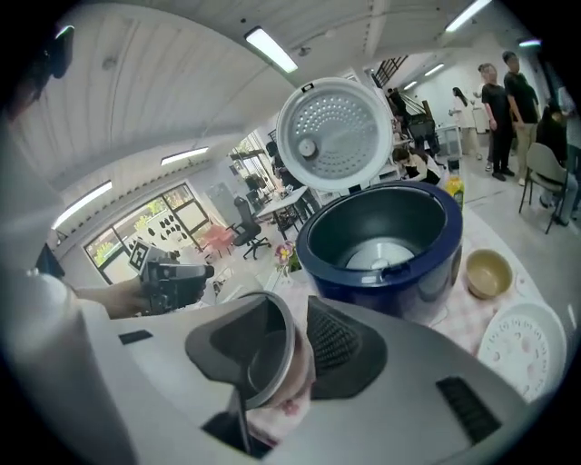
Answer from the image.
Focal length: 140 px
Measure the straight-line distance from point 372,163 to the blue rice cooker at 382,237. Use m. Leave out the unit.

0.176

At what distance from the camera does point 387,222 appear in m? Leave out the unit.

0.272

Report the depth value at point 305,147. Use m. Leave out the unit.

0.297

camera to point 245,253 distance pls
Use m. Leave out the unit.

2.808

